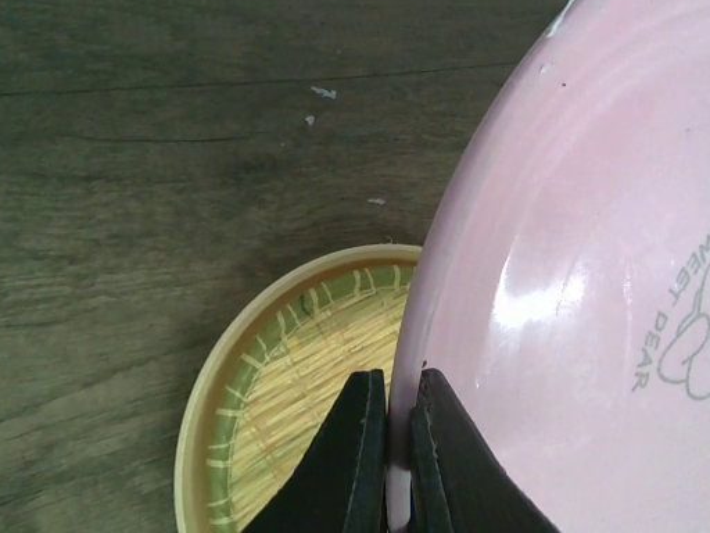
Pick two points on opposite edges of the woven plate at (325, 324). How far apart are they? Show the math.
Real size ≈ 15.0 cm
Edge pixels: (175, 487), (412, 247)
Size in the image = sqrt((412 - 175)^2 + (487 - 247)^2) = 337 px
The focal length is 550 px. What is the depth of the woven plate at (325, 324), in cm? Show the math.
Distance = focal length * real size / size in the image = 550 * 15.0 / 337 = 24.5 cm
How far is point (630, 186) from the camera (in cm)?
11.4
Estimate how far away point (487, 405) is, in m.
0.11
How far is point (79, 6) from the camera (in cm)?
28.7
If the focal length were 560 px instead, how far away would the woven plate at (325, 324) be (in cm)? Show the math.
Distance = focal length * real size / size in the image = 560 * 15.0 / 337 = 24.9 cm
